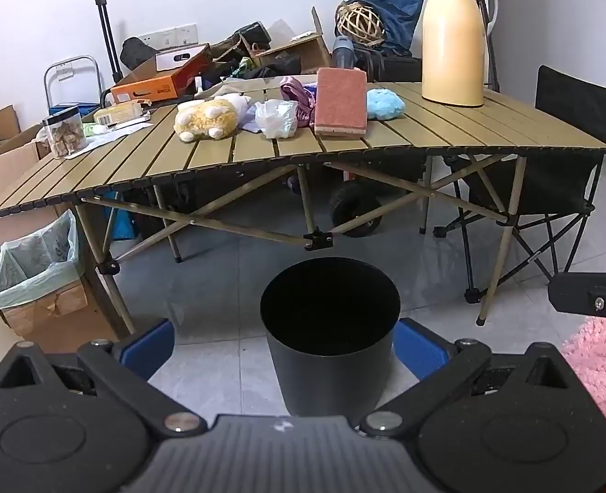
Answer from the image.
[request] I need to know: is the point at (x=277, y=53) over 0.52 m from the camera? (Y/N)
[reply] Y
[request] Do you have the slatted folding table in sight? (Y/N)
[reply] Y
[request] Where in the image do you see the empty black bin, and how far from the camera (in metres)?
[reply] (x=329, y=334), 0.688 m
